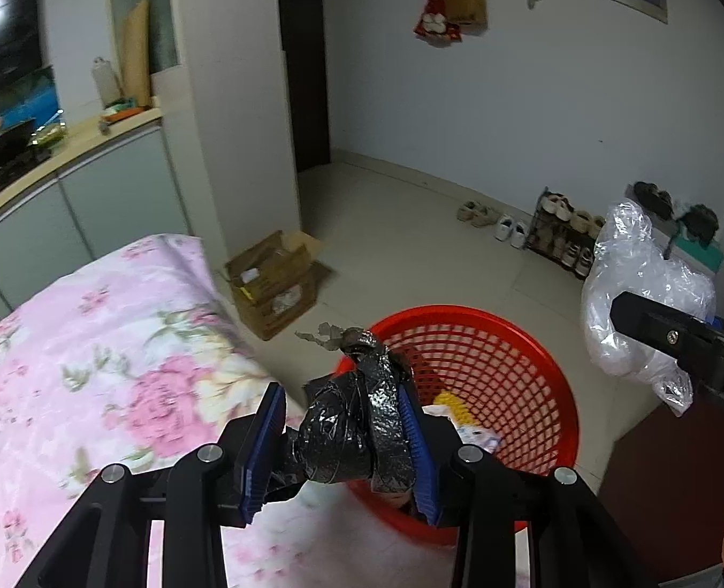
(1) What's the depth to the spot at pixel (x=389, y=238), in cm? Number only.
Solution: 157.0
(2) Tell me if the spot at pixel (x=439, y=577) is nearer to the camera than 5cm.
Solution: No.
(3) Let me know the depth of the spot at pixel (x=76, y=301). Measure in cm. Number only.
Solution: 27.1
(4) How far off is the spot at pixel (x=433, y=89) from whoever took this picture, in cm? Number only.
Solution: 159.4
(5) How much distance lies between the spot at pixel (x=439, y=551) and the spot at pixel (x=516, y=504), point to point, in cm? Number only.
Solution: 13.4
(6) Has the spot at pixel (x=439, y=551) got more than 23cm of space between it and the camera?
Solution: No.
